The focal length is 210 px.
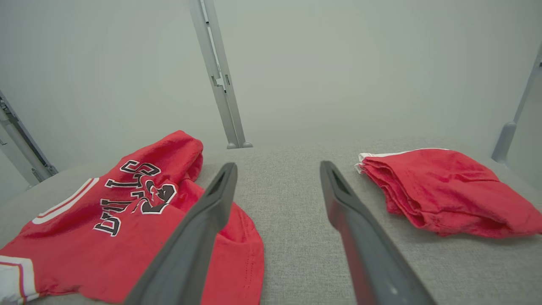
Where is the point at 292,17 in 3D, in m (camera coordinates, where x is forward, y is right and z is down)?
(0.618, 0.066, -0.403)

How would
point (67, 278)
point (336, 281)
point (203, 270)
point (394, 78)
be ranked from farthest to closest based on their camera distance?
point (394, 78), point (67, 278), point (336, 281), point (203, 270)

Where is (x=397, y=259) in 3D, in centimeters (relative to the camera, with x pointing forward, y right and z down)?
(6.1, 3.8, 3.2)

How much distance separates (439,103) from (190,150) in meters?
0.785

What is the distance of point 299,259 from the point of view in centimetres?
22.9

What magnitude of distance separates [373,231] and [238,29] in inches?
28.63

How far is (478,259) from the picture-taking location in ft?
0.651

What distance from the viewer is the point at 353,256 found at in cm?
6.9

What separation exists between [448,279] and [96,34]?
1087mm

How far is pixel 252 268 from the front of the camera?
0.216m

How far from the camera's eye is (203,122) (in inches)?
32.64

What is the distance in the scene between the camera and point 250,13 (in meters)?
0.628

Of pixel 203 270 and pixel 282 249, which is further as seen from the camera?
pixel 282 249

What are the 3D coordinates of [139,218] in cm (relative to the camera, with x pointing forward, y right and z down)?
(28.3, -18.0, 9.1)

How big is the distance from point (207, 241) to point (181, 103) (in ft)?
2.714

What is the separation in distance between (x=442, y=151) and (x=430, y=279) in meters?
0.208

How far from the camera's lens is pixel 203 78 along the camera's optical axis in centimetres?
74.7

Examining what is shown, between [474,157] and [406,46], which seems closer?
[474,157]

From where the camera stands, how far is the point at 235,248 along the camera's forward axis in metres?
0.228

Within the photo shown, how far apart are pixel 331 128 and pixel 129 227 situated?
2.199ft

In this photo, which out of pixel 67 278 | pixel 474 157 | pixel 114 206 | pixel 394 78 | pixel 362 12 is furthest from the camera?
pixel 394 78

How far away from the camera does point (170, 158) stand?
0.374 m

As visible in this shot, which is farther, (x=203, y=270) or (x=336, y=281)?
(x=336, y=281)
